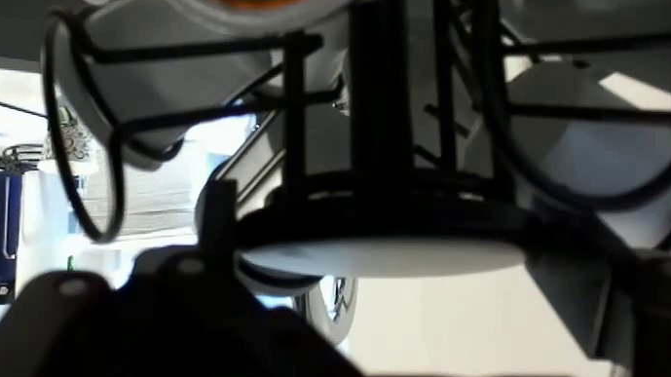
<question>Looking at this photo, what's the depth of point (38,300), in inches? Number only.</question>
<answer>4.2</answer>
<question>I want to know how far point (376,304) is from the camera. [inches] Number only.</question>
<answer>34.9</answer>
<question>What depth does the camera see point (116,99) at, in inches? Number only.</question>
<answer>7.3</answer>
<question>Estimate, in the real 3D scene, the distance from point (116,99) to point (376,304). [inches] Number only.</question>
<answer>28.7</answer>
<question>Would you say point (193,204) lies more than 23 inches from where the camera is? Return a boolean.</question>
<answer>true</answer>
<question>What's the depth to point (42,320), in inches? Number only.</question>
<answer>4.0</answer>
